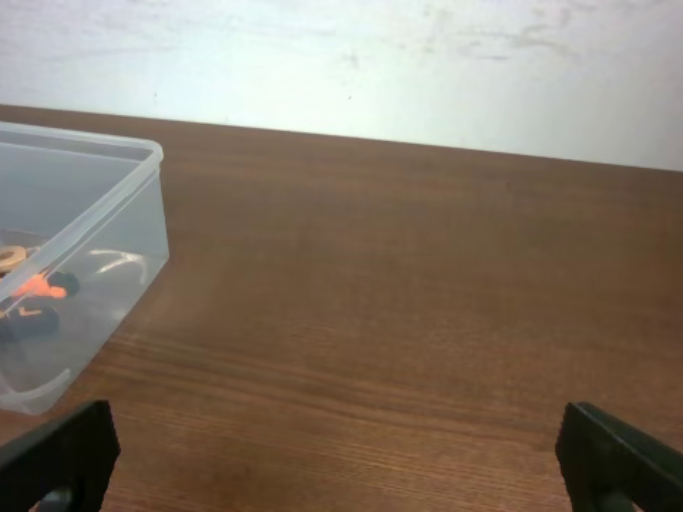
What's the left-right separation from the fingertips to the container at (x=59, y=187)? That's 229 mm left.
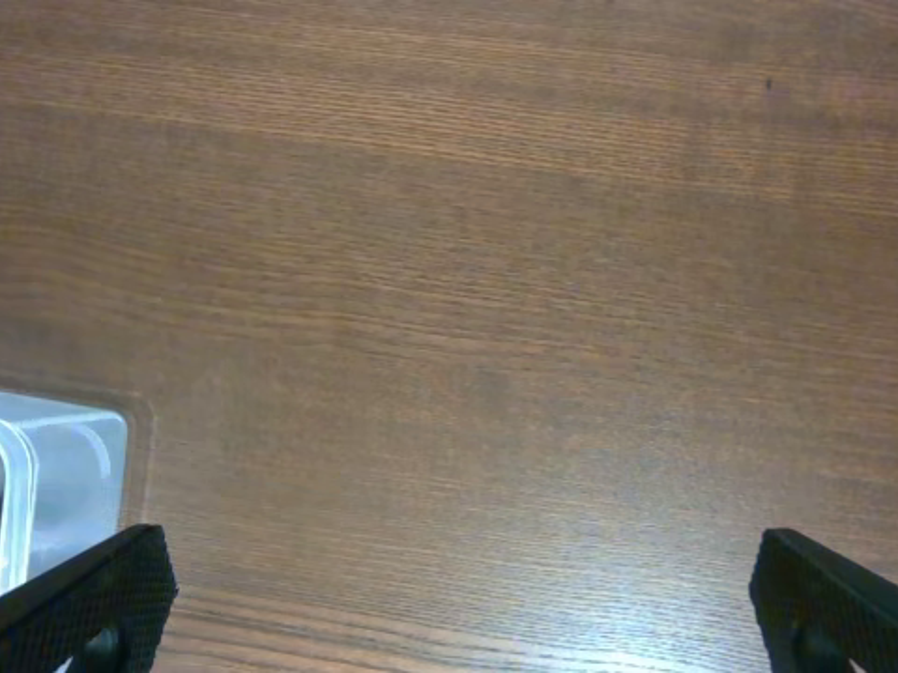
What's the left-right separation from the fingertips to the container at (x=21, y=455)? That's 155 mm left.
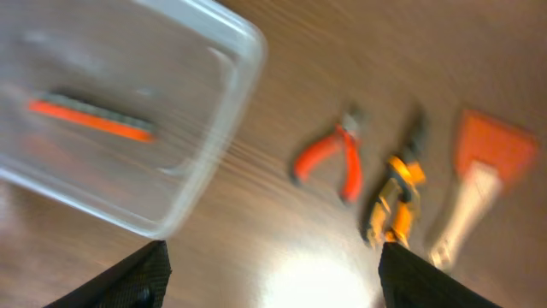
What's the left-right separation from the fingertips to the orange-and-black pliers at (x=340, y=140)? That's 78 mm right.
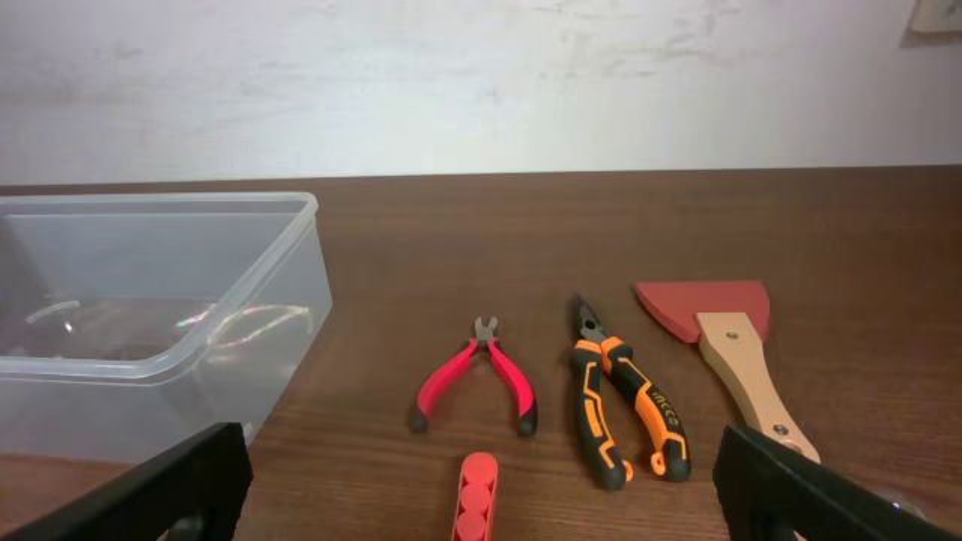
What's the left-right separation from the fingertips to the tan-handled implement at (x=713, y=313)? That's 166 mm right.
